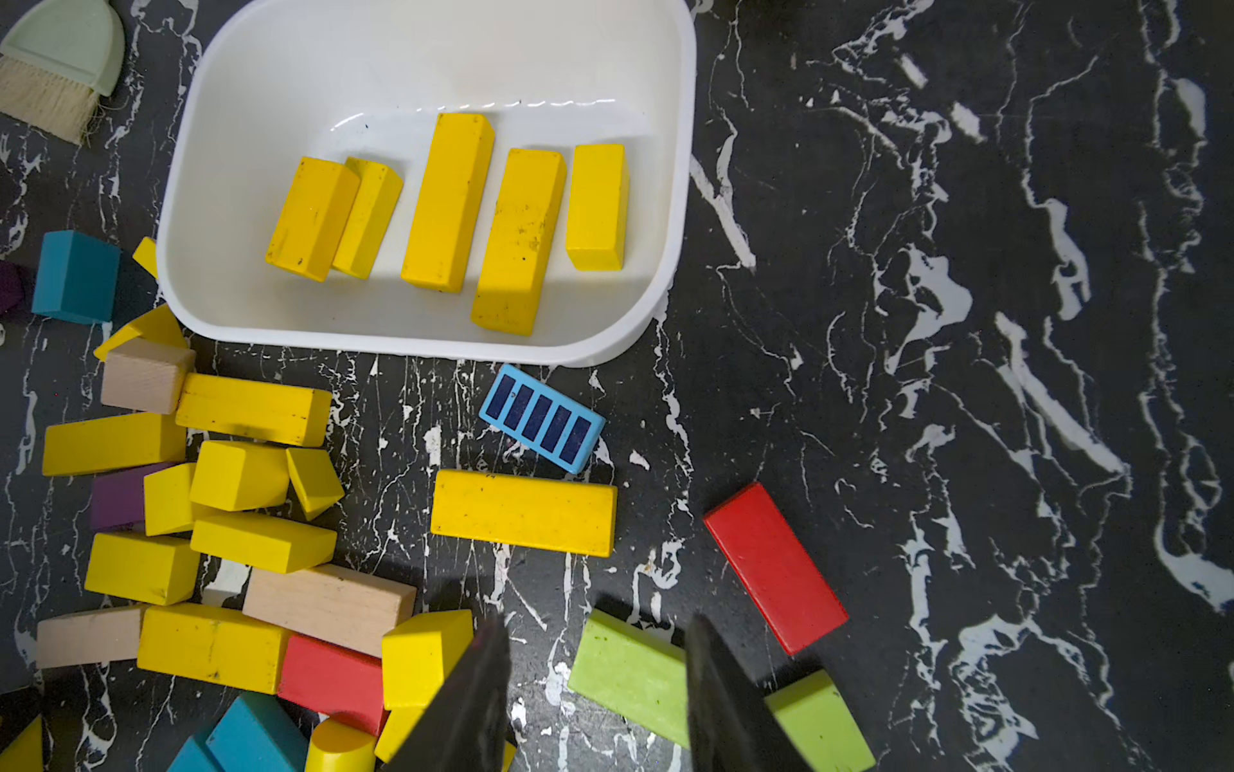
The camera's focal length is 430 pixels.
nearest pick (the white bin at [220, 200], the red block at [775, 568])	The red block
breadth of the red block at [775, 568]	0.029 meters
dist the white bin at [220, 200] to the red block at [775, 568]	0.317 meters
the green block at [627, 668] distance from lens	0.189 meters
